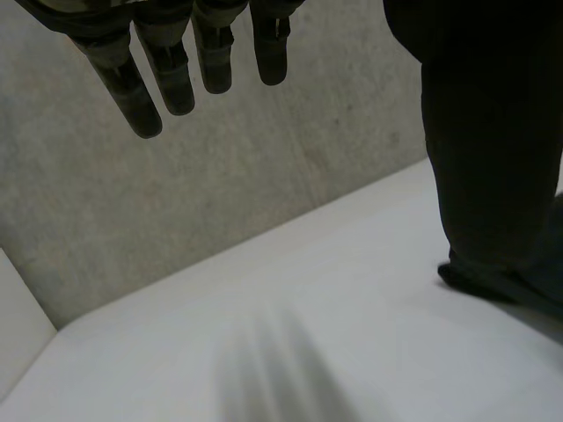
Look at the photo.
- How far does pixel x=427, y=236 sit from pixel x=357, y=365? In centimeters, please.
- 22 cm.
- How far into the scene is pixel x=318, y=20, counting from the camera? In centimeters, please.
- 67 cm.
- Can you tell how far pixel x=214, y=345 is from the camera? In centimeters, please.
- 38 cm.
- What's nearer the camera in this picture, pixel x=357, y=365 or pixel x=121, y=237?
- Pixel x=357, y=365.
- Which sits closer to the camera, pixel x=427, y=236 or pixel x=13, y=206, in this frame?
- Pixel x=427, y=236.
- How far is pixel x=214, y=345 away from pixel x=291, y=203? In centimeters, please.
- 39 cm.
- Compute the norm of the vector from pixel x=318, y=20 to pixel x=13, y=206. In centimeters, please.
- 66 cm.
